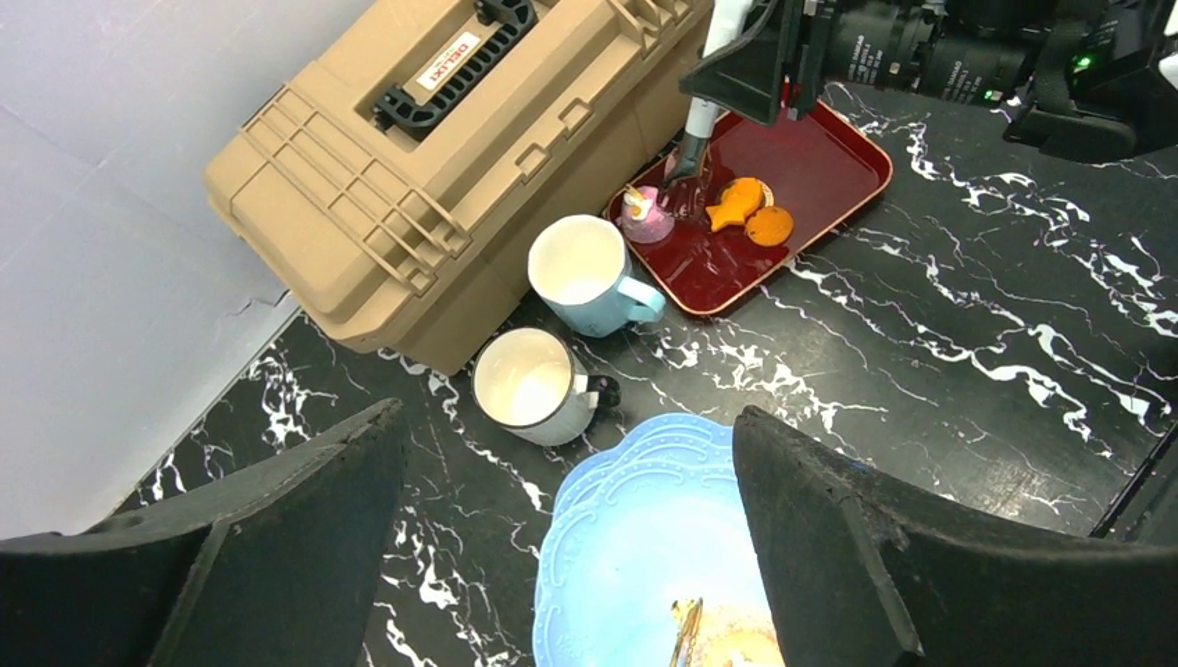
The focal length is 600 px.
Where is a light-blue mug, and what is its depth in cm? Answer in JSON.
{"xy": [578, 257], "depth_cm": 49.9}
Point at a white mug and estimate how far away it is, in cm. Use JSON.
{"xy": [538, 392], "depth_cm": 48.6}
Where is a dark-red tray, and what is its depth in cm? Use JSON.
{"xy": [824, 167], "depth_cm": 58.4}
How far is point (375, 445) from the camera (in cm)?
12.5
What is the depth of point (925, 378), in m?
0.501
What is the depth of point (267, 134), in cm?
48.7
